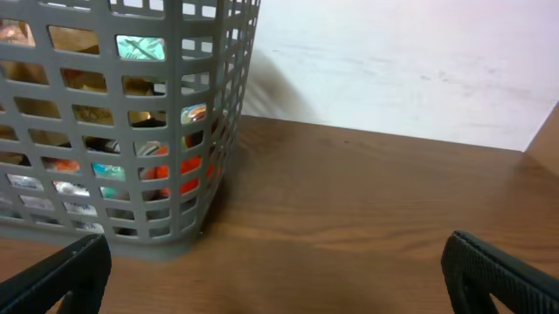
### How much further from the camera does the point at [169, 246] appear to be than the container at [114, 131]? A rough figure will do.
About 103mm

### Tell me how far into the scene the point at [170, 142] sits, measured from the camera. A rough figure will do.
About 197mm

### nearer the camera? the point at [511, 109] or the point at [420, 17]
The point at [420, 17]

